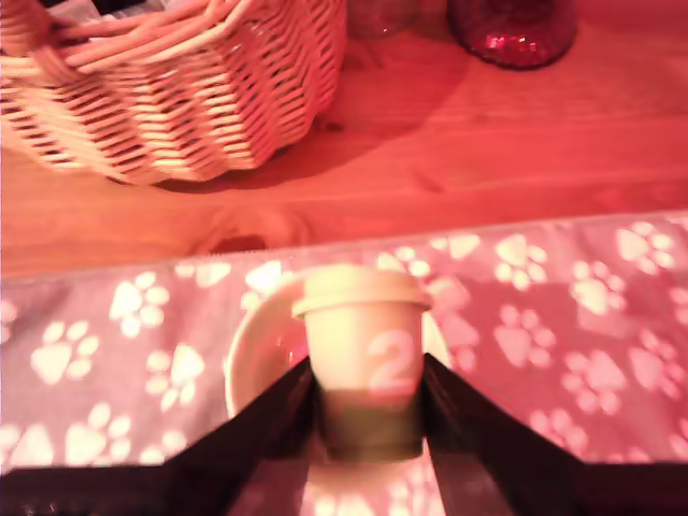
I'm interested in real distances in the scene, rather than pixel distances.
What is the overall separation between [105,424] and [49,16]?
0.18 meters

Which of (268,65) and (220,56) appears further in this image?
(268,65)

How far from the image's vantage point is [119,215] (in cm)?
28.0

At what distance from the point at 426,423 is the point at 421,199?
19.6 cm

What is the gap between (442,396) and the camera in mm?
102

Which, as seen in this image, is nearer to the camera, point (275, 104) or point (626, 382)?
point (275, 104)

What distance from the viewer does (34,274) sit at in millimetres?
265

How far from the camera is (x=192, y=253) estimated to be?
0.27 m

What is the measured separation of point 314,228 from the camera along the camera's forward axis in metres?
0.28

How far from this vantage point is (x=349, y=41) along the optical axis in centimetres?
33.3

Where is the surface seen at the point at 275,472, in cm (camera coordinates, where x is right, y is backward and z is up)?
(-1.3, -8.8, -3.8)

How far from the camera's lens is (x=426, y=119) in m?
0.31

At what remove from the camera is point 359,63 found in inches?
12.85

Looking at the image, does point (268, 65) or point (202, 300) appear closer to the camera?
point (268, 65)

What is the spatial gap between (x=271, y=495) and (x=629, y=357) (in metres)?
0.24

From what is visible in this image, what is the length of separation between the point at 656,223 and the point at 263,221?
23.3 centimetres

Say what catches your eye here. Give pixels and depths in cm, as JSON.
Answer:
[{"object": "coffee capsule", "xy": [364, 324], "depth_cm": 10.8}, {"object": "coffee cup", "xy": [363, 366], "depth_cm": 10.8}]

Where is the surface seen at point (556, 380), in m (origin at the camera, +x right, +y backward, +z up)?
(0.110, -0.257, -0.062)
